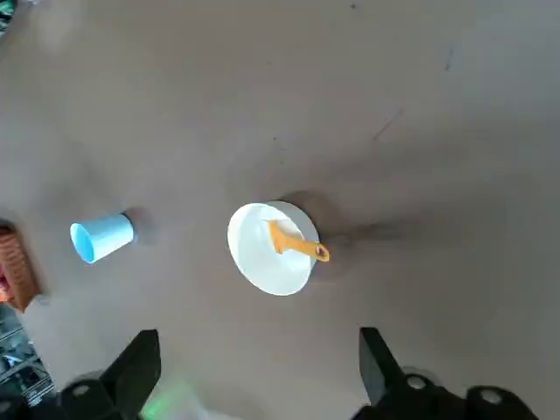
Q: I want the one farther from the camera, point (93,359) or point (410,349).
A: Looking at point (93,359) and point (410,349), the one further back is point (93,359).
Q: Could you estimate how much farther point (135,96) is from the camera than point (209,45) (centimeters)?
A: The range offset of point (135,96) beyond point (209,45) is 11 cm.
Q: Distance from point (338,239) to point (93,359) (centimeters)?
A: The Euclidean distance from point (93,359) to point (338,239) measures 99 cm.
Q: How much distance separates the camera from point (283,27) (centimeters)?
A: Measured from the camera, point (283,27) is 35 cm away.
